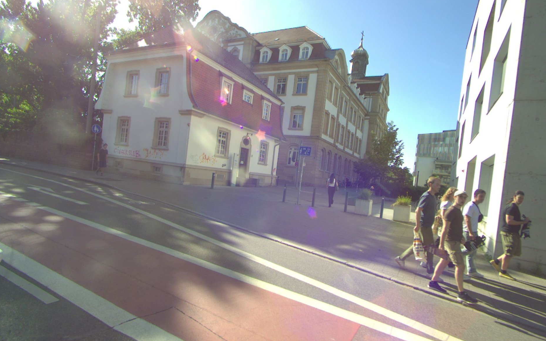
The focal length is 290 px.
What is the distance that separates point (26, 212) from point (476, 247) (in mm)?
9780

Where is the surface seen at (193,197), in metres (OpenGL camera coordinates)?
(-3.65, -1.19, -13.25)

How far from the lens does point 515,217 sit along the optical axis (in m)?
5.93

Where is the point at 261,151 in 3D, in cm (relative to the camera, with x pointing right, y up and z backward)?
(-102, 157, -2428)

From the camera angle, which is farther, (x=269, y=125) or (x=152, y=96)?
(x=269, y=125)

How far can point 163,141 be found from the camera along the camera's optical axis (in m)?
18.3

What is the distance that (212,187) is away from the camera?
59.9 ft

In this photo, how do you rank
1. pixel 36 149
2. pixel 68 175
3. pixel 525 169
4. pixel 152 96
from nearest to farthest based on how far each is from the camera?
pixel 525 169 < pixel 68 175 < pixel 152 96 < pixel 36 149

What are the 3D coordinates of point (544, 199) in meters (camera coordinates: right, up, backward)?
(6.15, -0.63, -6.50)

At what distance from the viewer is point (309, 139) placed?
36.3m

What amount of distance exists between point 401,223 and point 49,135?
85.2ft

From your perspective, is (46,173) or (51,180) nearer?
(51,180)

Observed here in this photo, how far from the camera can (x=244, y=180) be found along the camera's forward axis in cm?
2131

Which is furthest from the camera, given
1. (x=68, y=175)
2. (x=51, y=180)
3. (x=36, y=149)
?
(x=36, y=149)

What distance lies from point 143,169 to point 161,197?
24.9 ft

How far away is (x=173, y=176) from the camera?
57.1ft

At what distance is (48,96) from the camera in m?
28.0

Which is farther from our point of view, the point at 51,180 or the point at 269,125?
the point at 269,125

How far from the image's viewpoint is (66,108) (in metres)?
25.8

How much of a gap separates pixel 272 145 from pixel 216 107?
315 inches

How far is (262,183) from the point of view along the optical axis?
24764 mm

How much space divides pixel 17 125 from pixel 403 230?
38640mm

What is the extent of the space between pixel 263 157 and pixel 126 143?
10645 mm
